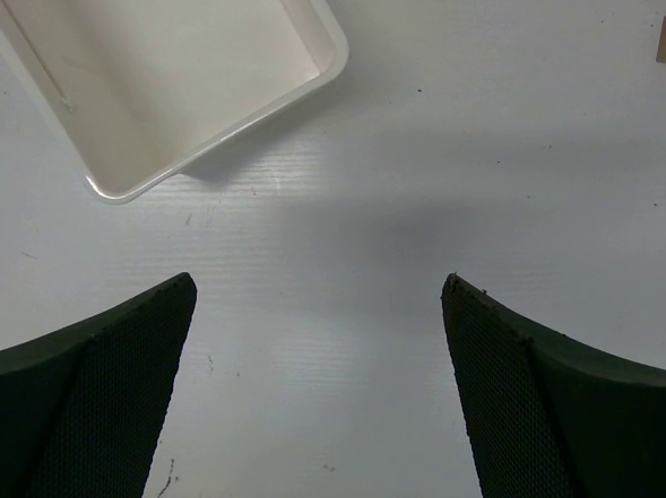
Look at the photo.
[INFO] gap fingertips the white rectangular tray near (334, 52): 11.8 cm
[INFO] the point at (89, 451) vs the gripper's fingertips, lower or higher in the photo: lower
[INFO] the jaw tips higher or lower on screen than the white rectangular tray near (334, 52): lower
